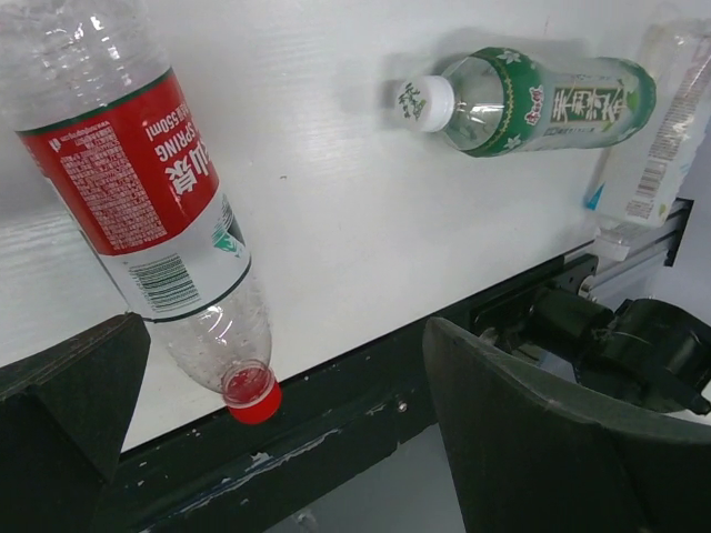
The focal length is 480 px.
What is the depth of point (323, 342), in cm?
34.8
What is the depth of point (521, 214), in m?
0.42
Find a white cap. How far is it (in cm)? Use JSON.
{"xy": [424, 102], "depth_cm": 26.0}
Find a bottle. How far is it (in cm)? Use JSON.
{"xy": [68, 56], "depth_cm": 15.2}
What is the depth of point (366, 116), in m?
0.29
